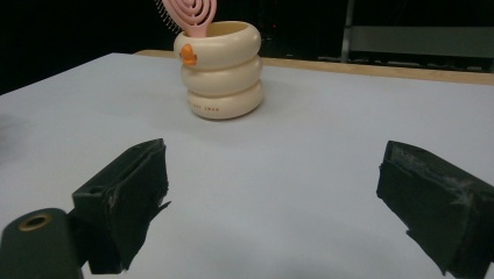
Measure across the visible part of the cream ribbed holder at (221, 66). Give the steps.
True size ≈ 9.3 cm
Opposite edges: (183, 81), (260, 60)
Size in pixels = √((260 - 183)² + (81 - 60)²) = 80 px
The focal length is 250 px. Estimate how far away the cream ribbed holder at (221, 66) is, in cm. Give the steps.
Distance = focal length × true size / size in pixels = 250 × 9.3 / 80 = 29.1 cm
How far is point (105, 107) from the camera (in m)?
0.379
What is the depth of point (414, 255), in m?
0.159
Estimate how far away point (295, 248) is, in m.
0.171
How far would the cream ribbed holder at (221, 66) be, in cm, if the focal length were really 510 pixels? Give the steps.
Distance = focal length × true size / size in pixels = 510 × 9.3 / 80 = 59.3 cm
